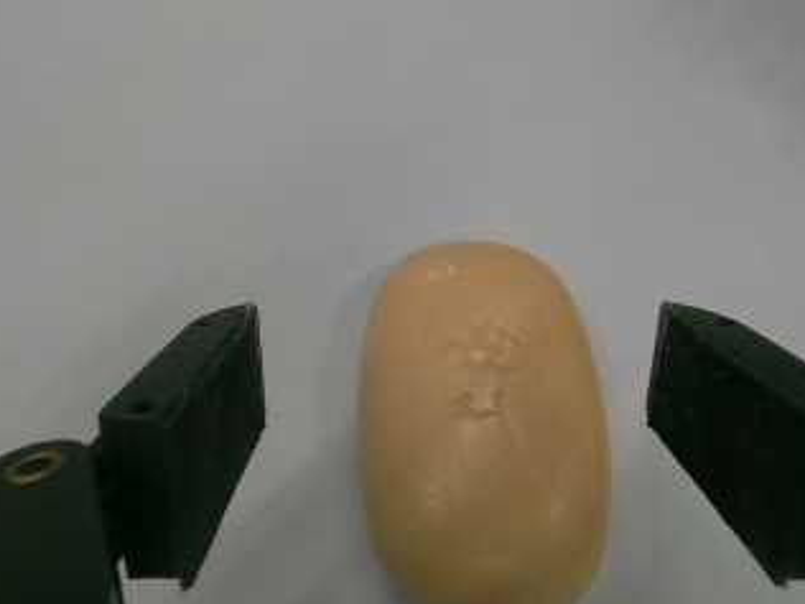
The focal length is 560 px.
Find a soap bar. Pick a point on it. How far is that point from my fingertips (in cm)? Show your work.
Where the fingertips would meet: pixel (444, 342), depth ~ 11.4 cm
Soap bar: pixel (482, 421), depth ~ 12.1 cm
Forward = object depth - fingertip depth = 12.1 - 11.4 = 0.7 cm
Right of the fingertips ~ 0.9 cm
Down from the fingertips ~ 1.8 cm
Distance = sqrt(forward**2 + right**2 + down**2) = sqrt(0.7**2 + 0.9**2 + 1.8**2) = 2.1 cm
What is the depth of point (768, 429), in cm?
7.2
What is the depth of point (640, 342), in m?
0.16
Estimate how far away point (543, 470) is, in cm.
11.7
